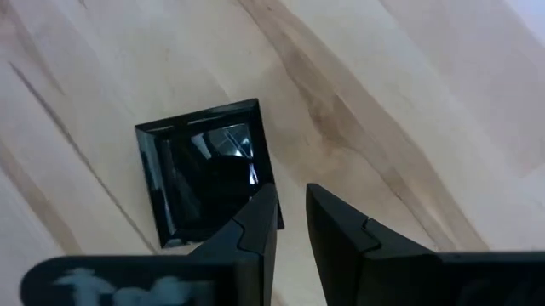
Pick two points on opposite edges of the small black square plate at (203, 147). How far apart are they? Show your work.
Physical span ≈ 6.2 cm
Opposite edges: (148, 188), (269, 160)
Apparent span = √((269 − 148)² + (188 − 160)²) = 124 px
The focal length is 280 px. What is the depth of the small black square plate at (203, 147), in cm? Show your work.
Distance = focal length × physical span ÷ apparent span = 280 × 6.2 ÷ 124 = 14.0 cm
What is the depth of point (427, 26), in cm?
13.4
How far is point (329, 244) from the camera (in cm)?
7.9
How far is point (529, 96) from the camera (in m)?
0.131
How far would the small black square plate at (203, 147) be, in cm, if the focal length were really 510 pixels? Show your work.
Distance = focal length × physical span ÷ apparent span = 510 × 6.2 ÷ 124 = 25.5 cm
